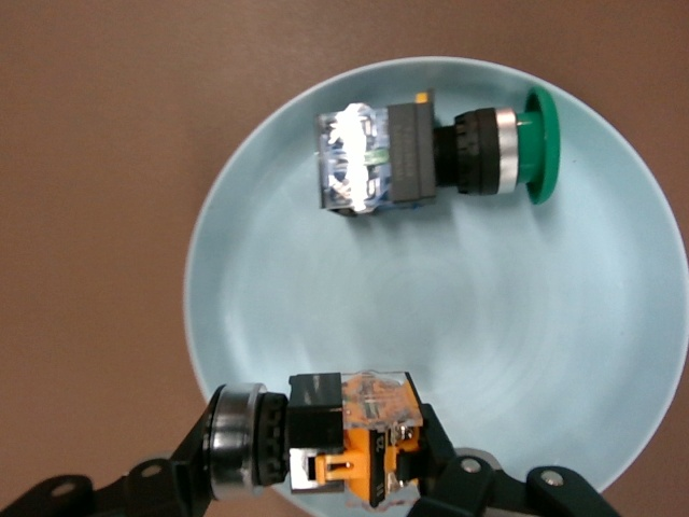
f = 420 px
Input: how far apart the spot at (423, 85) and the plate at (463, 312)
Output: 8.9 centimeters
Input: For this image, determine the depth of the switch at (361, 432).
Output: 12.0 centimeters
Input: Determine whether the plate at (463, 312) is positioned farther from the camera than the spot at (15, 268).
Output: nope
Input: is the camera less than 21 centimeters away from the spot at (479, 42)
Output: yep
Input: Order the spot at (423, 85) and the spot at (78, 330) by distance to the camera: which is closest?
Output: the spot at (423, 85)
